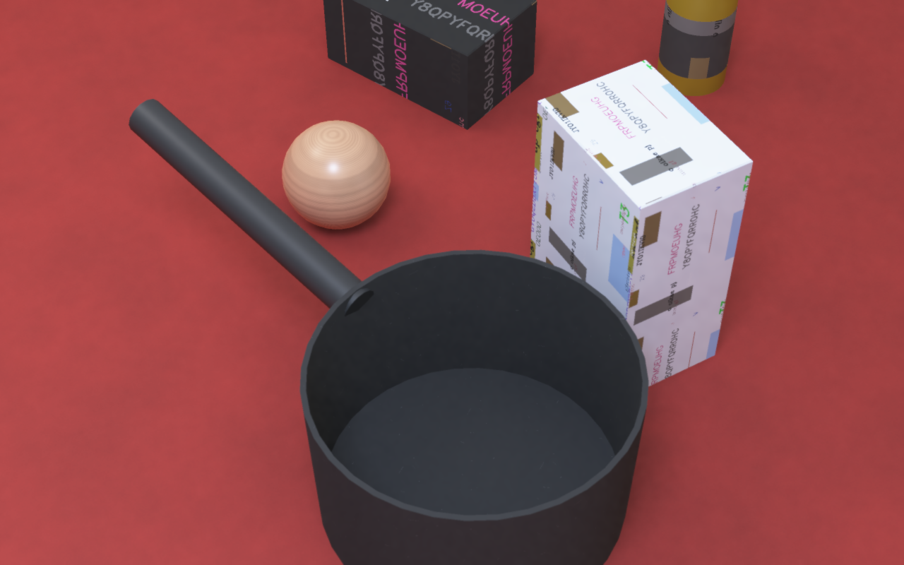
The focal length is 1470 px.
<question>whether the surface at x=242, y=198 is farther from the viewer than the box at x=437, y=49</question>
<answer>No.</answer>
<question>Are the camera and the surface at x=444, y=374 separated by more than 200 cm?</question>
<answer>No.</answer>
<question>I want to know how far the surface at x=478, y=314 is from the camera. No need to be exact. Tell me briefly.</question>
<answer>In camera coordinates, the surface at x=478, y=314 has a depth of 81 cm.</answer>
